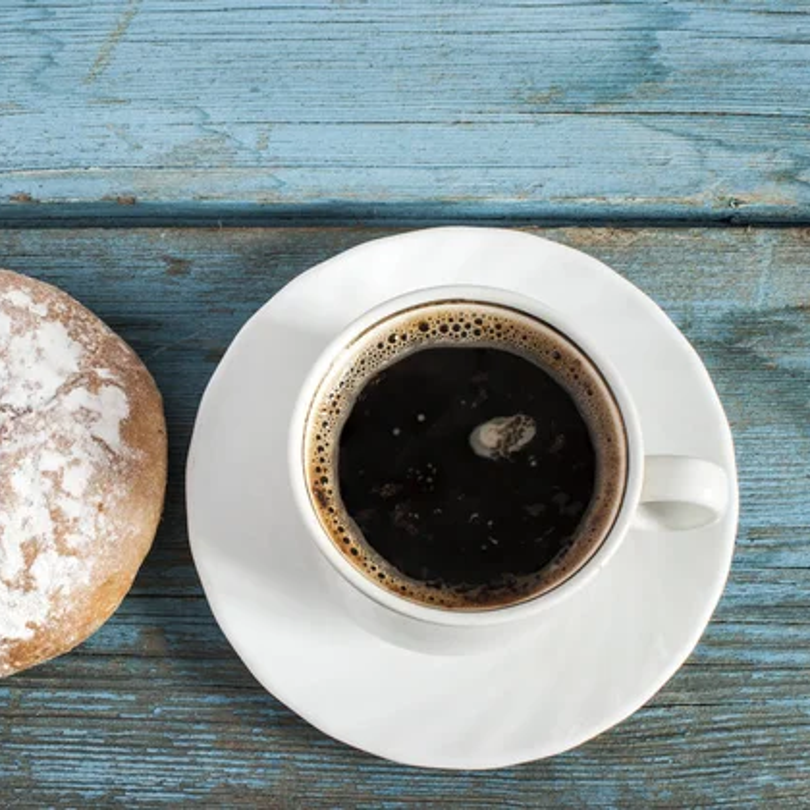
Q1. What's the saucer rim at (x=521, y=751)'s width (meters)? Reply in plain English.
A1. It measures about 0.143 m.

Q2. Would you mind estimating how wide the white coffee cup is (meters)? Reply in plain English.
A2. Around 0.077 m across.

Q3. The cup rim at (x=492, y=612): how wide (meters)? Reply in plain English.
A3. I'd estimate 0.082 m.

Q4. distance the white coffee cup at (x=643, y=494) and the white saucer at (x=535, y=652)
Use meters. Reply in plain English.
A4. It's about 0.063 m.

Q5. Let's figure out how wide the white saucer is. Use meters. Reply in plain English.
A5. The white saucer: about 0.142 m.

